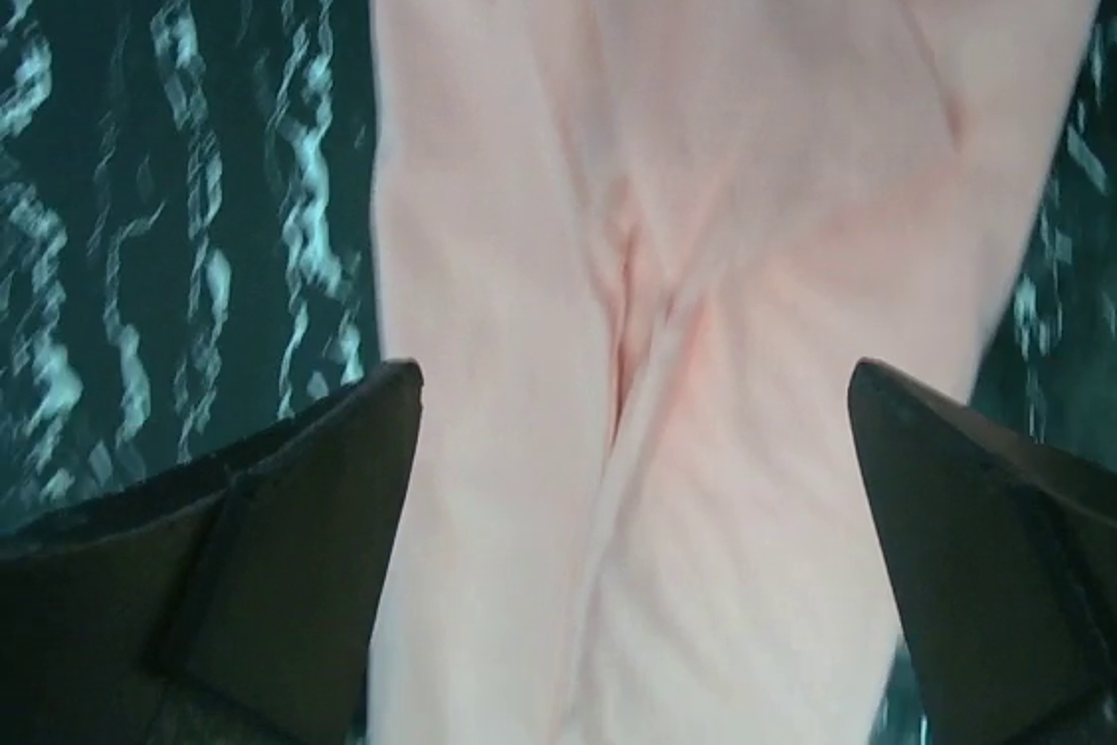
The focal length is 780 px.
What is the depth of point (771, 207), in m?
0.248
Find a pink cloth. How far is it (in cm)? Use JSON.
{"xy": [727, 56], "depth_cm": 23.9}
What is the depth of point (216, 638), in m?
0.078
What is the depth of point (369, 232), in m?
0.304
